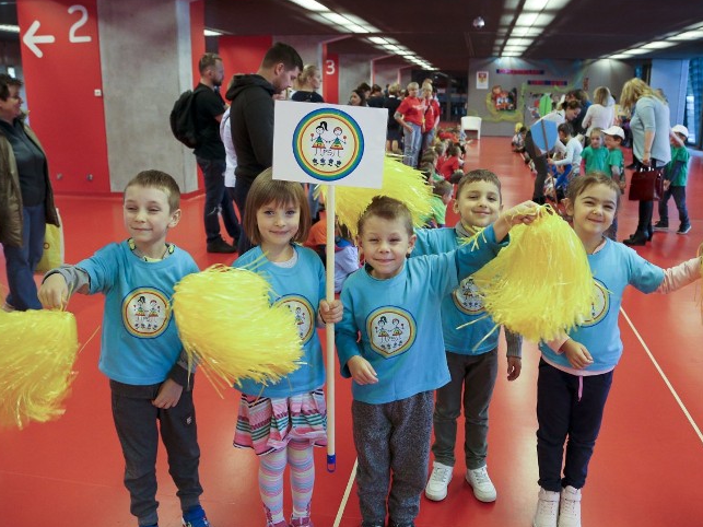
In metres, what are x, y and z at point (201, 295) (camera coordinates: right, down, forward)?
(-0.39, 0.08, 1.61)

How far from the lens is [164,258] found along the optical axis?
1.83 metres

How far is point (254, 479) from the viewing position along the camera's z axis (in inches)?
95.4

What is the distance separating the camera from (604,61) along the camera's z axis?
21336mm

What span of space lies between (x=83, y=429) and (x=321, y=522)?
1.27 metres

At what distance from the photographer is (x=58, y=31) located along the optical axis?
807 cm

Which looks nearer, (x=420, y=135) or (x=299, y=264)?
(x=299, y=264)

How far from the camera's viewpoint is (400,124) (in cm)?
892

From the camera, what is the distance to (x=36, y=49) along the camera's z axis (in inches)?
322

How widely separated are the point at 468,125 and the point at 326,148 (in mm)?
17829

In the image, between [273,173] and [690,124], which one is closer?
[273,173]

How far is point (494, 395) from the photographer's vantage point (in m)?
3.10

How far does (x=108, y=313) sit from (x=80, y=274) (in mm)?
200

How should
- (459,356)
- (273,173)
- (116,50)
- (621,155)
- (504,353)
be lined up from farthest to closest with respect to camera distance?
(116,50), (621,155), (504,353), (459,356), (273,173)

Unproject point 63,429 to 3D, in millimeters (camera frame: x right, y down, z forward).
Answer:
(-1274, 734, 2792)

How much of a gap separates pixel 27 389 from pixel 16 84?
228 centimetres

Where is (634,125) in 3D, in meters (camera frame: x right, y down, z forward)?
(2.78, -1.36, 5.78)

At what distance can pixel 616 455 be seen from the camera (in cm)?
253

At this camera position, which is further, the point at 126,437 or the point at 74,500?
the point at 74,500

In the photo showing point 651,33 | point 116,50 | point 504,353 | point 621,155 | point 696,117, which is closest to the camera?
point 504,353

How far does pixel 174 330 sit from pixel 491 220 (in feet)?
3.62

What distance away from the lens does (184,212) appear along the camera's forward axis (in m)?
7.66

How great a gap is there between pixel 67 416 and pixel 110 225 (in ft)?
13.8
